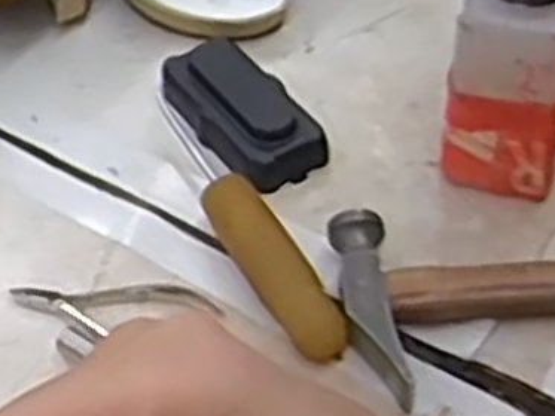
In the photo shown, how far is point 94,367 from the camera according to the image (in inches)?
7.21

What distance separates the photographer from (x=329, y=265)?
0.531m

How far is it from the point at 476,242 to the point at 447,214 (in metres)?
0.022

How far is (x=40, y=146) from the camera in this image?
1.966 ft

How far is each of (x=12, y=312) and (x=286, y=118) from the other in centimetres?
17.4

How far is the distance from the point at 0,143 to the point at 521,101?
11.14 inches

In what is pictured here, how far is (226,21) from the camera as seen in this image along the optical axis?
2.091 feet

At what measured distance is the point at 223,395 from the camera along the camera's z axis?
0.180 meters

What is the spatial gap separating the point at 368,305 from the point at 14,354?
0.161 m

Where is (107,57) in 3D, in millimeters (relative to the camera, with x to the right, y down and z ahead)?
(-103, -91, 645)

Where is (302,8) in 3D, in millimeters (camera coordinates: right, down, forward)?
(15, -124, 665)

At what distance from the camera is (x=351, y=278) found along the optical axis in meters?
0.497

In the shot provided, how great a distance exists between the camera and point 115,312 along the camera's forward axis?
1.659 ft

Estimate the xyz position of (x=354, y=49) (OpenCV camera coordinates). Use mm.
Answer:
(45, -94, 642)

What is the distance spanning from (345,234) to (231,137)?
9.1cm

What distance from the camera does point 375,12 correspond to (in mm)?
663

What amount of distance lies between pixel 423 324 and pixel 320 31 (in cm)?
22.2

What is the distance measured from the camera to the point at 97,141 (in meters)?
0.596
